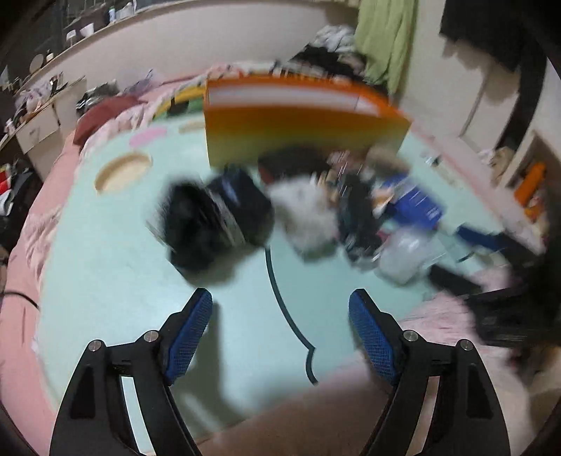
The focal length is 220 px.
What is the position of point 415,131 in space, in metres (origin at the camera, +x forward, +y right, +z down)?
(0.788, 0.654, -0.492)

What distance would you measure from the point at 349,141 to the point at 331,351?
0.194 meters

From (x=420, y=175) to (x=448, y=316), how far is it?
224 mm

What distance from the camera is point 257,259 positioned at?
5.92 inches

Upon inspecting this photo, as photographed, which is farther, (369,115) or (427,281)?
(369,115)

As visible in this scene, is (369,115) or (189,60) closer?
(369,115)

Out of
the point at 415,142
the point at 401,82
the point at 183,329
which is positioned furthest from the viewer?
the point at 401,82

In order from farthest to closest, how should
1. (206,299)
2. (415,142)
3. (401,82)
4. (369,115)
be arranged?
(401,82), (415,142), (369,115), (206,299)

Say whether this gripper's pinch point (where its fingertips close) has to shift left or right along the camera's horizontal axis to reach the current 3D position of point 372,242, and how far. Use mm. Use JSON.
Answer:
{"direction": "right", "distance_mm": 65}

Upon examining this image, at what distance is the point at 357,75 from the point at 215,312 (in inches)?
51.15

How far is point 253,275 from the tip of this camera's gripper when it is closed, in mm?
21

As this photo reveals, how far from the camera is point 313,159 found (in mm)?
184

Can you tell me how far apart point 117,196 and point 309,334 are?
0.210 m

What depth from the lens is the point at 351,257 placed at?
154mm

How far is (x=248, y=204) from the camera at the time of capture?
0.134 meters

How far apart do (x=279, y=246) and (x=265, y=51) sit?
140.3 cm

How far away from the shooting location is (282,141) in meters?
0.189

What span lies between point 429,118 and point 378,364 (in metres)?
1.169

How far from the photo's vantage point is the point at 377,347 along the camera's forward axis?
76 millimetres

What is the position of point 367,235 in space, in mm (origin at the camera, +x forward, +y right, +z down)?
(139, 61, 0)

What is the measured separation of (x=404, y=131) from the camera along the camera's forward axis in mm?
206

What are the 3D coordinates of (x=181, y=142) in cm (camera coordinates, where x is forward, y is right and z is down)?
(22.5, -11.5, -11.1)

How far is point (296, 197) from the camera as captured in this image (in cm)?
14.6

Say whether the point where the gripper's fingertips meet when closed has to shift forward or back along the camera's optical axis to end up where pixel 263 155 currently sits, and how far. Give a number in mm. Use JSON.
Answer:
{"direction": "forward", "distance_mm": 62}

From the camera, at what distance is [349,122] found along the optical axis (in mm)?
184

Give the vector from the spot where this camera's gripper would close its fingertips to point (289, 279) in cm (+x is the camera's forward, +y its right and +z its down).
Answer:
(1.3, 0.8, -0.5)

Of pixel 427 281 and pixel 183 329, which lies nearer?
pixel 183 329
